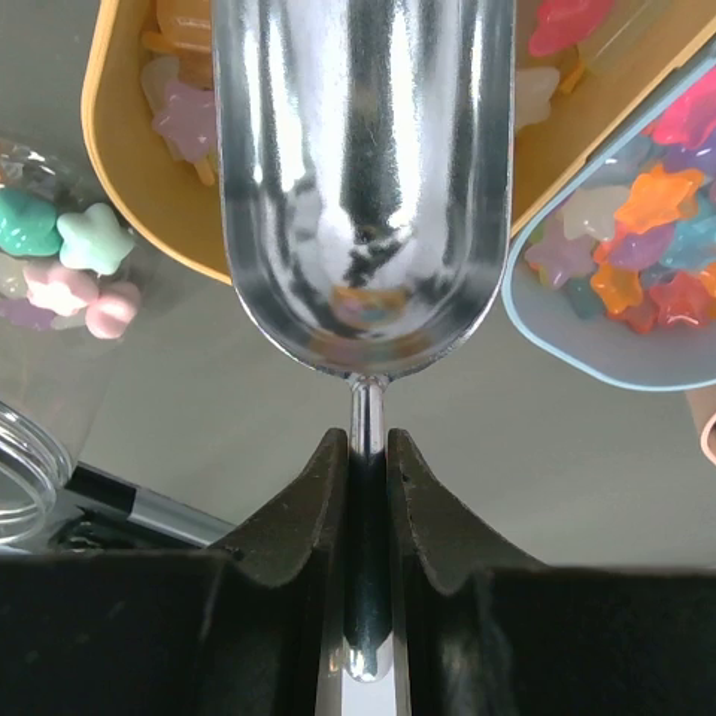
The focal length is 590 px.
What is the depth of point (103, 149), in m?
0.135
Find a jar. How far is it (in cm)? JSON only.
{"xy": [32, 275], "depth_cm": 19.5}
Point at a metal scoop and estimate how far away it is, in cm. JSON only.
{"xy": [366, 123], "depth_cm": 9.6}
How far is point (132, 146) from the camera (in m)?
0.145
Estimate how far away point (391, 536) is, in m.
0.106
